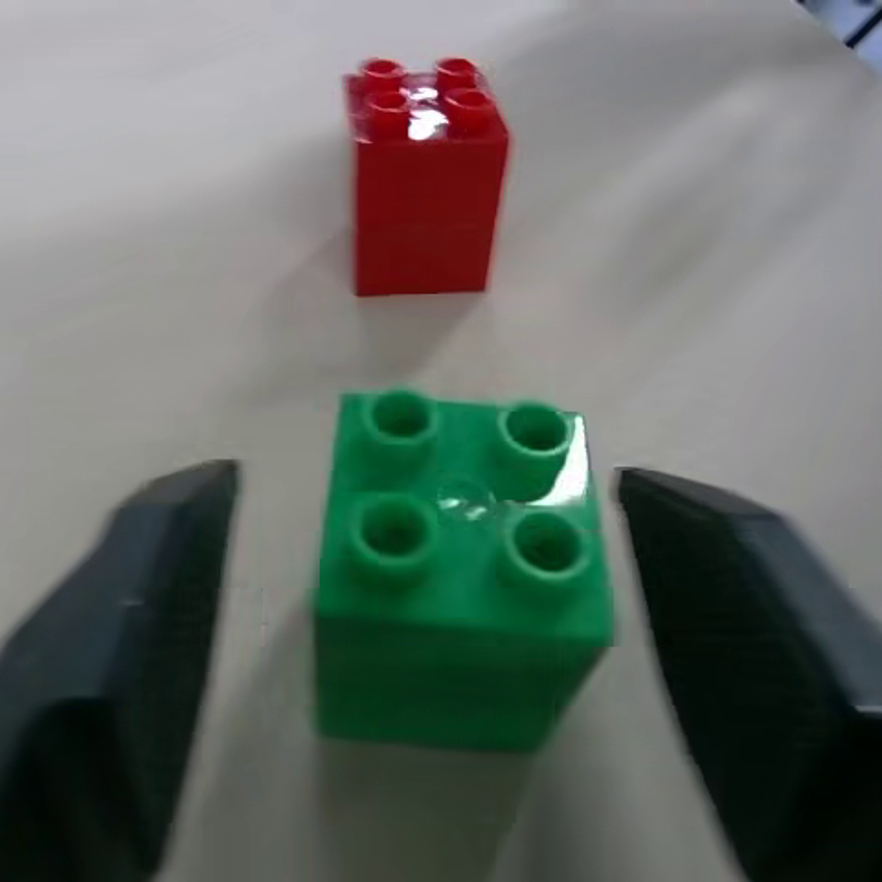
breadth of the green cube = 32mm
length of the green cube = 47mm
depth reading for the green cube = 82mm
